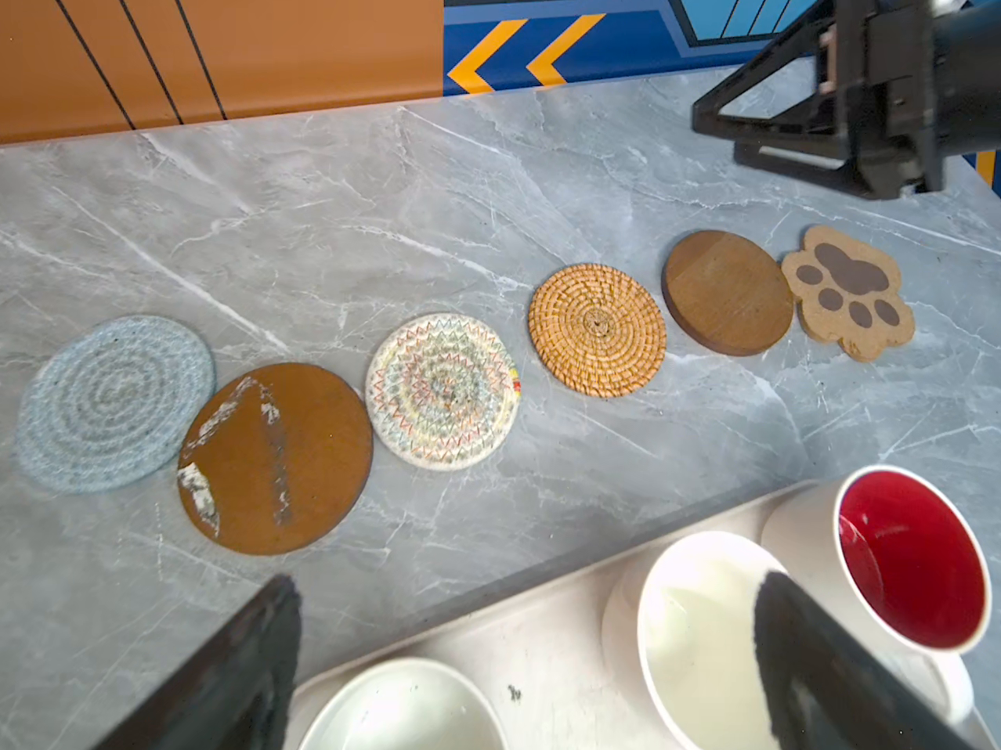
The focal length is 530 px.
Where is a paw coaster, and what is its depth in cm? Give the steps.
Location: (843, 280)
Edges: (824, 226), (873, 360)
Size in pixels = sqrt((873 - 824)^2 + (360 - 226)^2) = 143 px
Real size ≈ 12.4 cm
Depth = focal length * real size / size in pixels = 530 * 12.4 / 143 = 46.0 cm
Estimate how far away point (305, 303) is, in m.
0.385
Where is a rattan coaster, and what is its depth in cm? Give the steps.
Location: (593, 316)
Edges: (567, 268), (629, 392)
Size in pixels = sqrt((629 - 567)^2 + (392 - 268)^2) = 139 px
Real size ≈ 10.5 cm
Depth = focal length * real size / size in pixels = 530 * 10.5 / 139 = 40.0 cm
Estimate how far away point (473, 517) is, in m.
0.331
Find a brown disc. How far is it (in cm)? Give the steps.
Location: (275, 459)
Edges: (195, 418), (356, 498)
Size in pixels = sqrt((356 - 195)^2 + (498 - 418)^2) = 180 px
Real size ≈ 11.0 cm
Depth = focal length * real size / size in pixels = 530 * 11.0 / 180 = 32.4 cm
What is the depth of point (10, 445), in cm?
31.3
